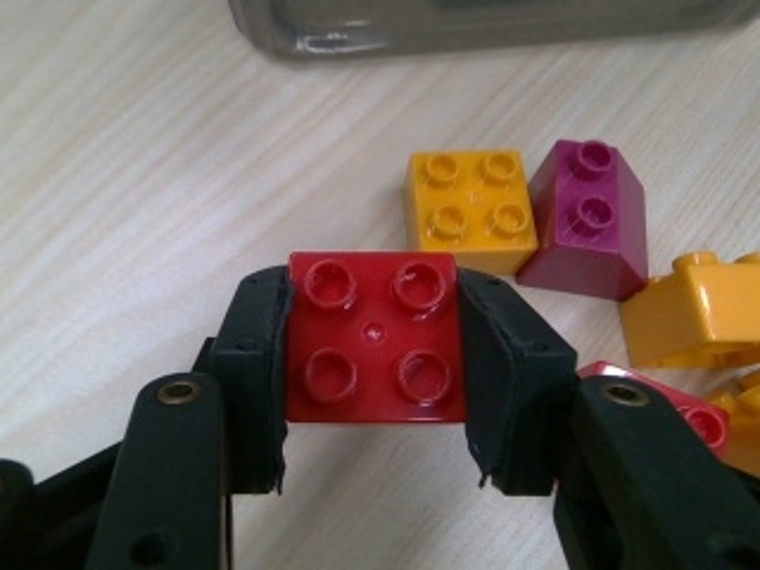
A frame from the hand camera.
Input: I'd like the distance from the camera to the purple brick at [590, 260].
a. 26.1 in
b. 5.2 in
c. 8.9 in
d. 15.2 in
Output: b.
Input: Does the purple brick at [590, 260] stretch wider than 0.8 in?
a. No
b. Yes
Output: b.
